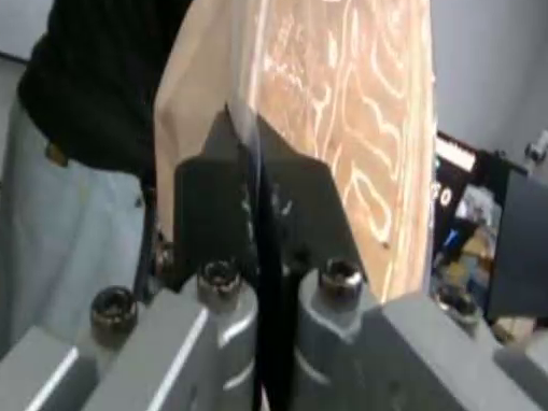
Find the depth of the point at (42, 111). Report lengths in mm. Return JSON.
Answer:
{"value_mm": 1023}
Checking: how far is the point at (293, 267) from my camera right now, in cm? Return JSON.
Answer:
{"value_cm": 10}
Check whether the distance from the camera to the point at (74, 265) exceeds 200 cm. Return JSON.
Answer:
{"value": false}
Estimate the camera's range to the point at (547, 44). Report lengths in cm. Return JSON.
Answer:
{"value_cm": 574}
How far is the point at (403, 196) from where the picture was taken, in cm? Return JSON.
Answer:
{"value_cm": 21}
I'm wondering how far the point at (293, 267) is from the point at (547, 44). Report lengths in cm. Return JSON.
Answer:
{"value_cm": 642}
